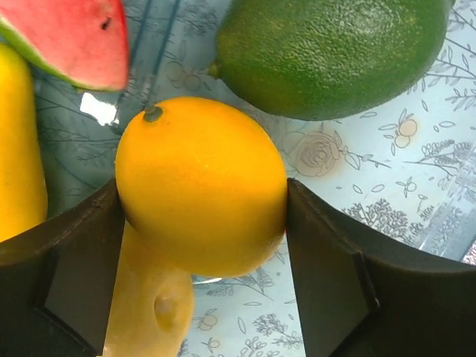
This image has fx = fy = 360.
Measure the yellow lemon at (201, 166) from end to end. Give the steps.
Real span: about 6.2 cm
Opposite edges: (195, 273), (206, 99)
Span in the image = sqrt((206 - 195)^2 + (273 - 99)^2) = 174 px
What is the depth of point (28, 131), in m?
0.15
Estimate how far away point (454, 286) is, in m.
0.05
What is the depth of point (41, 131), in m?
0.18
